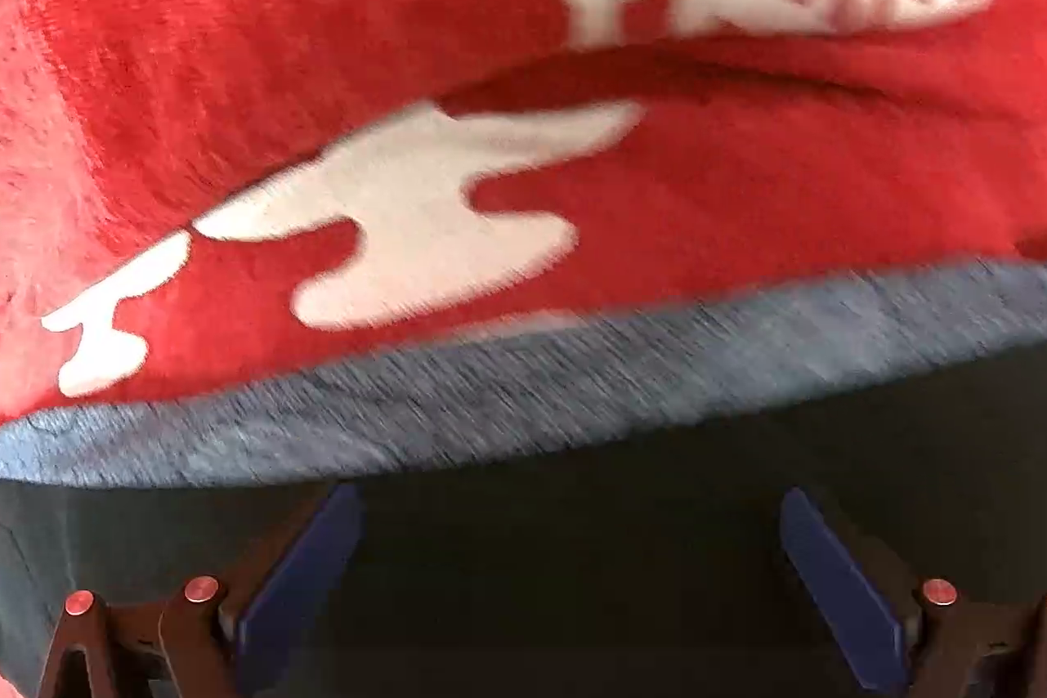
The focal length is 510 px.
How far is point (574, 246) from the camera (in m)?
0.15
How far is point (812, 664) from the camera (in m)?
0.10
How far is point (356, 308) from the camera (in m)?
0.15
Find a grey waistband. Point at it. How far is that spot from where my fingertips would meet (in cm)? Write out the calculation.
Where the fingertips would meet: at (563, 467), depth ≈ 13.1 cm
Grey waistband: at (606, 378), depth ≈ 13.8 cm
Ahead = object depth - fingertip depth = 13.8 - 13.1 = 0.7 cm
Right of the fingertips ≈ 1.2 cm
Down from the fingertips ≈ -2.3 cm
Total distance = √(ahead² + right² + down²) = √(0.7² + 1.2² + (-2.3)²) = 2.7 cm
